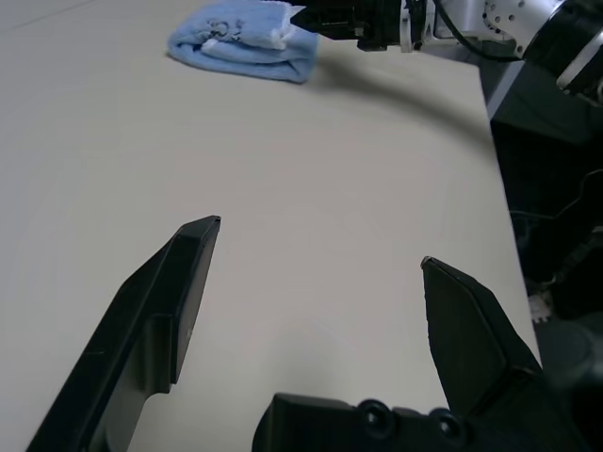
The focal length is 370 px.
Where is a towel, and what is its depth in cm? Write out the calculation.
Pixel: (248, 42)
Opposite edges: (180, 26), (317, 47)
Apparent span = √((317 − 180)² + (47 − 26)²) = 139 px
Actual span ≈ 17.4 cm
Depth = focal length × actual span ÷ apparent span = 370 × 17.4 ÷ 139 = 46.3 cm
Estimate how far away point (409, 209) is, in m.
0.312
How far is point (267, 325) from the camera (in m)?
0.223
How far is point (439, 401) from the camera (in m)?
0.196
